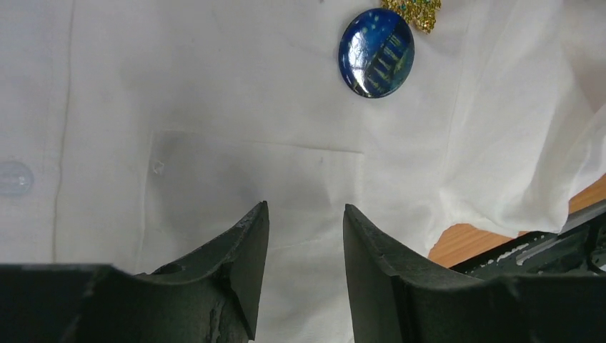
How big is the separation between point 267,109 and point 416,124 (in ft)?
0.30

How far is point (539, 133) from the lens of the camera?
21.6cm

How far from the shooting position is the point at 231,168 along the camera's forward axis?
0.16 metres

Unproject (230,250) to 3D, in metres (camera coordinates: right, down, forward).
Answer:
(-0.022, 0.022, 0.088)

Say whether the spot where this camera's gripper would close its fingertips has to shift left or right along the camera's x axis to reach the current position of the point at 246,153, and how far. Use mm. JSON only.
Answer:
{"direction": "left", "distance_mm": 31}

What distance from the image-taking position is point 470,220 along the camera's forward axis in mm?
229

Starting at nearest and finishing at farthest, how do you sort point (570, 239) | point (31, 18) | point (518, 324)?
point (518, 324) < point (31, 18) < point (570, 239)

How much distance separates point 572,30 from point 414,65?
0.358ft

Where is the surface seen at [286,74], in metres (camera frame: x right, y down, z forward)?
(-0.011, -0.049, 0.153)

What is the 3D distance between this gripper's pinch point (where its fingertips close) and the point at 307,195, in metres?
0.03

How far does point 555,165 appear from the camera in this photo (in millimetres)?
228

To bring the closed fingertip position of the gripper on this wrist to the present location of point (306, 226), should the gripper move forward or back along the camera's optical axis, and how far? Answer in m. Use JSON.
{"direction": "forward", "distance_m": 0.037}

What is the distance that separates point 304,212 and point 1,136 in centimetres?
13.4

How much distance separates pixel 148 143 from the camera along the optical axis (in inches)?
5.47

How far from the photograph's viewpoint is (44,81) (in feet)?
0.35

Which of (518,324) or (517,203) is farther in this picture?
(517,203)

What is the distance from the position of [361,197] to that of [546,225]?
15.6 centimetres

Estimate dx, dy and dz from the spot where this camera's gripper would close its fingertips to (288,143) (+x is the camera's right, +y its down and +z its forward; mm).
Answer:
(-9, -34, 15)

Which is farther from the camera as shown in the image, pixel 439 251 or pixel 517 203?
pixel 439 251

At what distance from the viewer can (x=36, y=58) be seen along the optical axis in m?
0.10

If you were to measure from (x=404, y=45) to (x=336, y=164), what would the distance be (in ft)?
0.24

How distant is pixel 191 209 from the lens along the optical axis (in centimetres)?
16.2

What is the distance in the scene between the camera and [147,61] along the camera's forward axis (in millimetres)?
127

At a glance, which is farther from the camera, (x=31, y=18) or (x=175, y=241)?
(x=175, y=241)

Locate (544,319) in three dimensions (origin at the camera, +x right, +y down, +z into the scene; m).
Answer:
(0.024, 0.014, 0.031)

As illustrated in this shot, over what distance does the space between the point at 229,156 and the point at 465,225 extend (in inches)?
8.30

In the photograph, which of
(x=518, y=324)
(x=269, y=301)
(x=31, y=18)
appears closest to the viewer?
(x=518, y=324)
